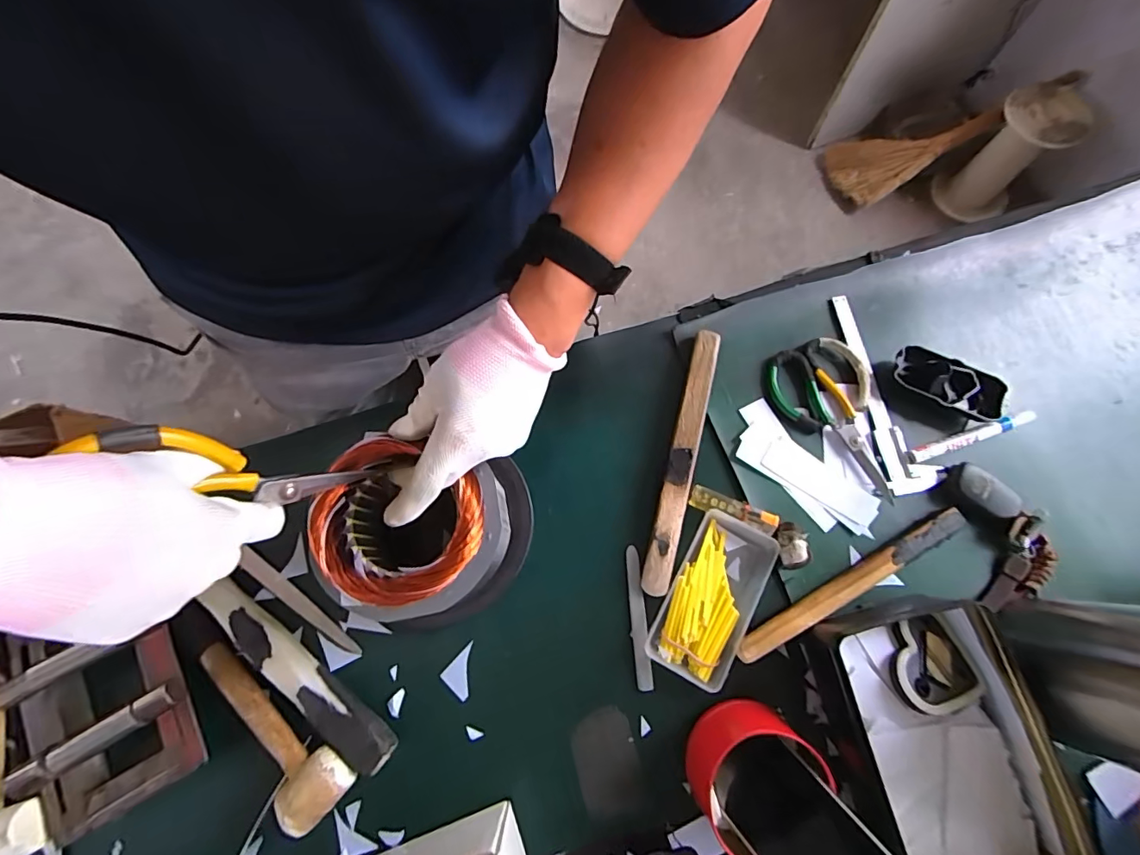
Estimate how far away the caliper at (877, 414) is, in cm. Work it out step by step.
Endpoints: (829, 301), (934, 486)
True span ≈ 23.2 cm
Span in the image = √((934 - 829)² + (486 - 301)²) = 213 px
Focal length ≈ 490 px
Distance = focal length · true span / span in the image = 490 · 23.2 / 213 = 53.4 cm
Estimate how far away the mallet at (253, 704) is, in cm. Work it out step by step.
Endpoints: (199, 658), (340, 798)
True span ≈ 17.9 cm
Span in the image = √((340 - 199)² + (798 - 658)²) = 199 px
Distance = focal length · true span / span in the image = 490 · 17.9 / 199 = 44.1 cm
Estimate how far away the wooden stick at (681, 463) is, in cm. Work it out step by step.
Endpoints: (710, 330), (652, 596)
True span ≈ 28.3 cm
Span in the image = √((710 - 652)² + (596 - 330)²) = 272 px
Distance = focal length · true span / span in the image = 490 · 28.3 / 272 = 51.0 cm
